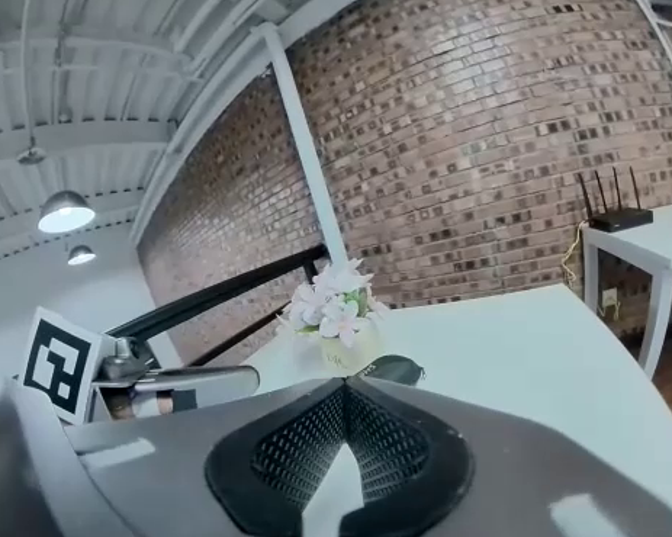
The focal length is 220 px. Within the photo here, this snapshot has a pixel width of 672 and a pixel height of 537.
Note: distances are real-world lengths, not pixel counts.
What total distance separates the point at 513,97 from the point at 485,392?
1.19 metres

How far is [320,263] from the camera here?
4.743ft

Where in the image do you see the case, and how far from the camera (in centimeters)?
[395,369], 28.6 centimeters

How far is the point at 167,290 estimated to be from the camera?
3.52 meters

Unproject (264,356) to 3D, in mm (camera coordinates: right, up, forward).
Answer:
(-201, -247, 579)

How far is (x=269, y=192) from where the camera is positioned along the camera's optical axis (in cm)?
154.5

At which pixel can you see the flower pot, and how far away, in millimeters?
[338,317], 307 millimeters

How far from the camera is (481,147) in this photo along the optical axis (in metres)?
0.81

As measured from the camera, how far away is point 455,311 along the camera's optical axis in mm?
469

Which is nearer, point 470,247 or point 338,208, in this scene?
point 470,247

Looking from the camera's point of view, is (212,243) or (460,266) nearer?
(460,266)

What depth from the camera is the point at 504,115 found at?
0.71 metres

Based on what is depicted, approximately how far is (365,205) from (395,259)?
1.142 feet

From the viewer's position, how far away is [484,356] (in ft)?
0.98

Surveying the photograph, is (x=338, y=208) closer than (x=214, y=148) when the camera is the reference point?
Yes

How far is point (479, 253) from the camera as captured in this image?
0.95m

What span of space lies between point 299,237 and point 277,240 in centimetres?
22.3

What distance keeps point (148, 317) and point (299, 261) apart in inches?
30.32

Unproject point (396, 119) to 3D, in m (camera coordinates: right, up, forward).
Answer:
(0.305, 0.761, 0.969)
